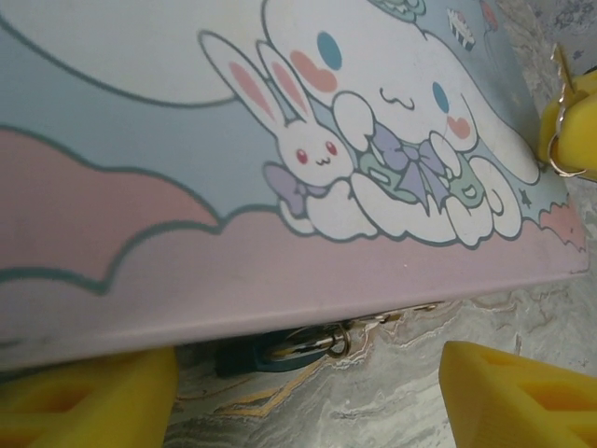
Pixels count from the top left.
- depth of the point at x=564, y=391
a. 6.9 cm
b. 14.6 cm
- a
- depth of the teal padlock @ x=244, y=359
a. 22.1 cm
b. 43.8 cm
c. 11.1 cm
d. 5.6 cm
- c
- depth of the point at x=389, y=404
a. 20.3 cm
b. 14.3 cm
- b
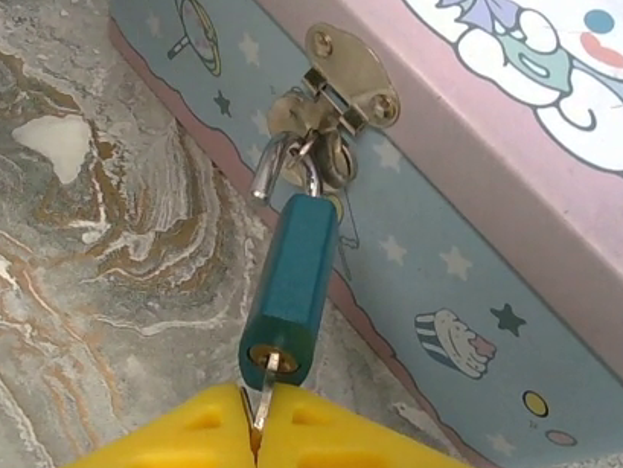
- depth of the brass hasp @ x=345, y=81
a. 10.4 cm
b. 48.5 cm
c. 104.5 cm
d. 22.5 cm
- a
- depth of the key @ x=261, y=416
a. 13.7 cm
b. 8.2 cm
- b
- depth of the cartoon tin @ x=217, y=41
a. 12.8 cm
b. 26.1 cm
c. 108.4 cm
d. 53.2 cm
- a
